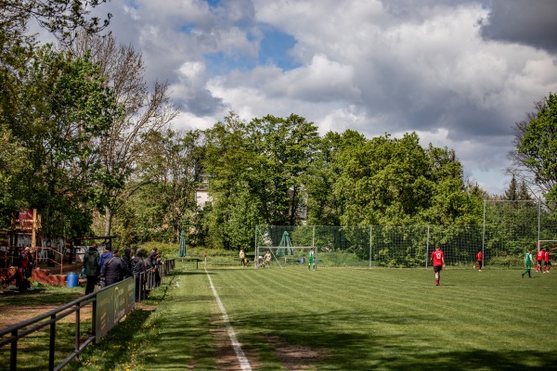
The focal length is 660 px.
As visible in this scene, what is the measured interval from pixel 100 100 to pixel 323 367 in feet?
110

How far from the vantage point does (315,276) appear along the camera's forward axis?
40.7 m

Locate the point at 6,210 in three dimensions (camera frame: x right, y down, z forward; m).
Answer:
(-17.03, 1.54, 41.25)

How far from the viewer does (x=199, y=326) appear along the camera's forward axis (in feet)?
50.4

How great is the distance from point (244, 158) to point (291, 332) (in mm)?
63978

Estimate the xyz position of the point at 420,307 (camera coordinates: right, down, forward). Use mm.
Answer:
(4224, 3618, 19500)

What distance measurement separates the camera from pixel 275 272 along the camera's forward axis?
47.9 meters

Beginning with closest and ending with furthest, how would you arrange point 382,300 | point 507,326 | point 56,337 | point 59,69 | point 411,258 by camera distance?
point 56,337
point 507,326
point 59,69
point 382,300
point 411,258

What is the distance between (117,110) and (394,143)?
33731 millimetres

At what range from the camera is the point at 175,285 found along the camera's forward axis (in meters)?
32.8

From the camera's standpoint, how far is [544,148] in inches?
2308

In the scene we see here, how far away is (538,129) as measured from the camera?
58812 millimetres

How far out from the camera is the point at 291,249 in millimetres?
57688

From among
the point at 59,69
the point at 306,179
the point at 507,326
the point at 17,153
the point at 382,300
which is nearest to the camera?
the point at 507,326

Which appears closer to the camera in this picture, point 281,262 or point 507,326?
point 507,326

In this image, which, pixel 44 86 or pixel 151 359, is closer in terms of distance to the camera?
pixel 151 359

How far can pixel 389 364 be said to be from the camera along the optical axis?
1002 cm

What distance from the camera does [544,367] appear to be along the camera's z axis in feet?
31.4

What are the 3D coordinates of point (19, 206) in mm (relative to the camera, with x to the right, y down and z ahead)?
(-14995, 1211, 38156)

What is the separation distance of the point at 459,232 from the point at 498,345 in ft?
143

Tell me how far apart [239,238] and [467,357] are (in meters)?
62.6

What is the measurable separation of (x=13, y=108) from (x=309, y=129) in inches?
2365

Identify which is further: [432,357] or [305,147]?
[305,147]
